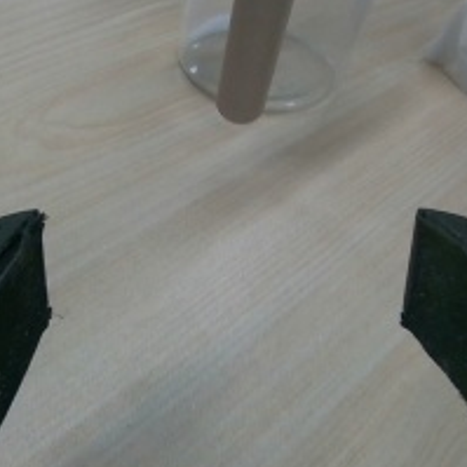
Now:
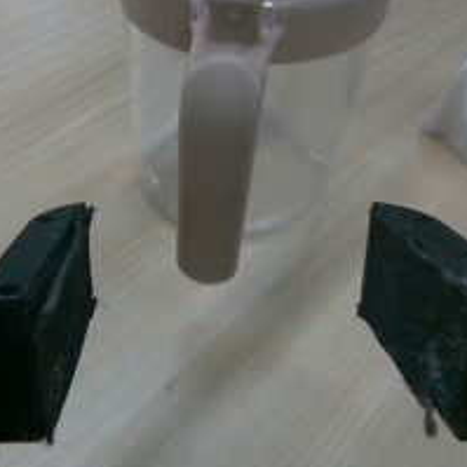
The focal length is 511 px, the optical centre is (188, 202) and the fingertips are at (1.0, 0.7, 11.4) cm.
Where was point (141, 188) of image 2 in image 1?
[182, 70]
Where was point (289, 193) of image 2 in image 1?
[307, 86]
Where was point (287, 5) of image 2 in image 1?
out of view
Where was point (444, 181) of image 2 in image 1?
[437, 97]
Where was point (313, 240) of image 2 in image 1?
[323, 121]
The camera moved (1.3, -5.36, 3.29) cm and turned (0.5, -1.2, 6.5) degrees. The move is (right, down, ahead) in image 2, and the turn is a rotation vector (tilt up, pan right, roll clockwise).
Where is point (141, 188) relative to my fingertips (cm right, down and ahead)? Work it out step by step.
Match in image 1: (182, 70)
Lens distortion: small
Without the rotation = (182, 70) rotated by (-0.5, 1.2, -6.5) degrees = (178, 76)
Disparity in y = 76 - 188 = -112 px
Pixels from centre = 76 - 202 = -126 px
Depth = (focal length * move down - pixels from centre * move ahead) / disparity = (511 * (-5.36) - (-126) * 3.29) / (-112) = (-2738.96 - (-414.54)) / (-112) = -2324.42 / (-112) = 20.8 cm
Right of the camera = (x - centre x) * depth / focal length = (141 - 188) * 20.8 / 511 = -1.9 cm
Down from the camera = (y - centre y) * depth / focal length = (188 - 202) * 20.8 / 511 = -0.6 cm
From the fingertips = (right, down, depth) - fingertips = (-1.9, -0.6, 20.8) - (1.0, 0.7, 11.4) = (-2.9, -1.3, 9.4) cm
If I closed now, would that point be between the fingertips? no
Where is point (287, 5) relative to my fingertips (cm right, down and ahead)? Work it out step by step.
Match in image 1: out of view, so can't triangulate
Depth: about 12.7 cm
Right of the camera = (x - centre x) * depth / focal length = (287 - 188) * 12.7 / 511 = 2.5 cm
Down from the camera = (y - centre y) * depth / focal length = (5 - 202) * 12.7 / 511 = -4.9 cm
From the fingertips = (right, down, depth) - fingertips = (2.5, -4.9, 12.7) - (1.0, 0.7, 11.4) = (1.5, -5.6, 1.3) cm
If I closed now, would that point be between the fingertips? no
